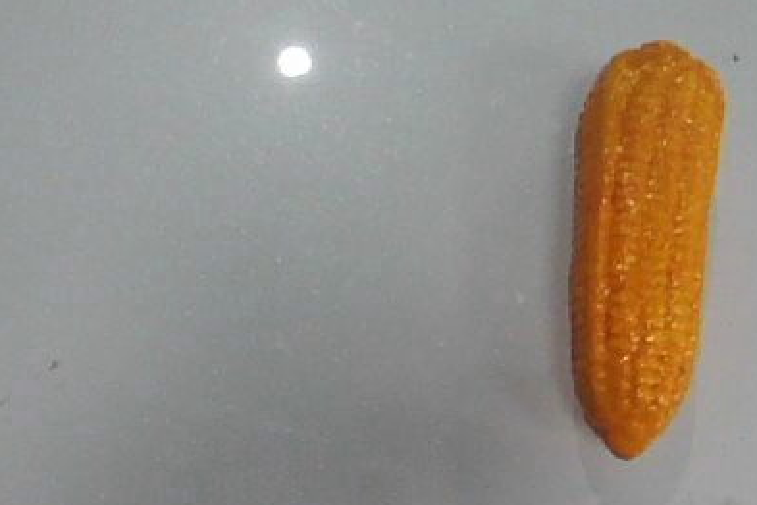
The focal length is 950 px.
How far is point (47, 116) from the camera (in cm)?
34.5
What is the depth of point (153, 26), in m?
0.35
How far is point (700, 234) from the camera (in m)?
0.30
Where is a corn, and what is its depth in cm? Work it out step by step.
Location: (653, 112)
Endpoints: (614, 452), (659, 42)
Span in the image = sqrt((659 - 614)^2 + (452 - 42)^2) = 412 px
Real span ≈ 13.5 cm
Distance = focal length * real span / span in the image = 950 * 13.5 / 412 = 31.1 cm
